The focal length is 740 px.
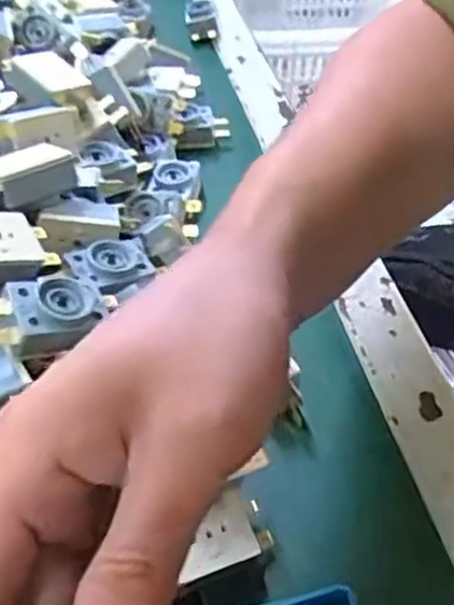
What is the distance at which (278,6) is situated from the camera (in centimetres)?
128.4

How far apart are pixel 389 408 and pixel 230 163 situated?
23.2cm

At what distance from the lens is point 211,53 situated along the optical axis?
622 mm

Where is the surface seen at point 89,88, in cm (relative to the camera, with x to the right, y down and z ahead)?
(-7.7, -12.2, 42.4)

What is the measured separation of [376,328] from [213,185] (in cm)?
17.8

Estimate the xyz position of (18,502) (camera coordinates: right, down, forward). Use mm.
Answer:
(-46, 44, 175)

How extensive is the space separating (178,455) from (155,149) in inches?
13.28

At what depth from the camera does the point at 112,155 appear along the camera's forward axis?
16.49 inches

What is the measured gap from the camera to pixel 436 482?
327mm

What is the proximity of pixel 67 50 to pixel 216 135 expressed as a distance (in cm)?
11.0

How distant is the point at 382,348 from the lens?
0.38m

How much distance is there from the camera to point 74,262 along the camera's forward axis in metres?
0.35

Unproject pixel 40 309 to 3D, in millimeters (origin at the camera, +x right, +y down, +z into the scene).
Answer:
(-72, 2, 299)

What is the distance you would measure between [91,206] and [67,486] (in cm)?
22.1

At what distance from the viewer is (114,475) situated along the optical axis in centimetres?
18.4

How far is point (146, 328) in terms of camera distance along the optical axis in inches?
7.63

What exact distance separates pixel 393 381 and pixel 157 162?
0.681ft

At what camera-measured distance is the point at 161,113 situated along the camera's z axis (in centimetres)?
48.2
